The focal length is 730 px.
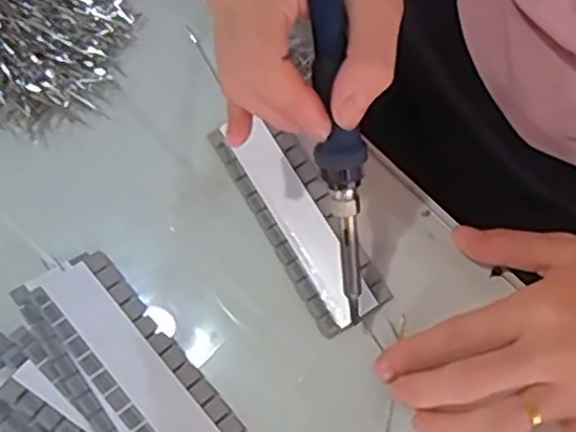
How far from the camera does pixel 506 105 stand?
0.444 metres

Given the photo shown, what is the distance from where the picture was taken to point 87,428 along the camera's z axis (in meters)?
0.346

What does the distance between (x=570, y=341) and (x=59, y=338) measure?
234 mm

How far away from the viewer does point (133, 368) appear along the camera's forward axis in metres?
0.362

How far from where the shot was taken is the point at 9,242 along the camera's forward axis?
38.9 centimetres

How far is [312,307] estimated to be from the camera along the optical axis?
36.6cm

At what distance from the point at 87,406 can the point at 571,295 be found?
8.78 inches

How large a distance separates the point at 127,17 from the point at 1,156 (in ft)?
0.335

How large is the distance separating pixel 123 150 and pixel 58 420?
13.9 cm

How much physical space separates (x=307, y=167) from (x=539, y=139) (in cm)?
15.2

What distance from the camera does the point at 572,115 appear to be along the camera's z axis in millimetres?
413

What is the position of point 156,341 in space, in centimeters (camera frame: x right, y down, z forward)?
(-6.0, 5.9, 36.9)

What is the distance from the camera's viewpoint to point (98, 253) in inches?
15.13

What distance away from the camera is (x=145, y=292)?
0.381 metres

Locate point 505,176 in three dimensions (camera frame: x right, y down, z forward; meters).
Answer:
(0.149, -0.027, 0.479)

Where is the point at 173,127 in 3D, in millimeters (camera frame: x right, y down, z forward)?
(-59, -49, 405)

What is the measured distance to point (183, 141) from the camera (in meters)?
0.402

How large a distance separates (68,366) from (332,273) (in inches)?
5.04
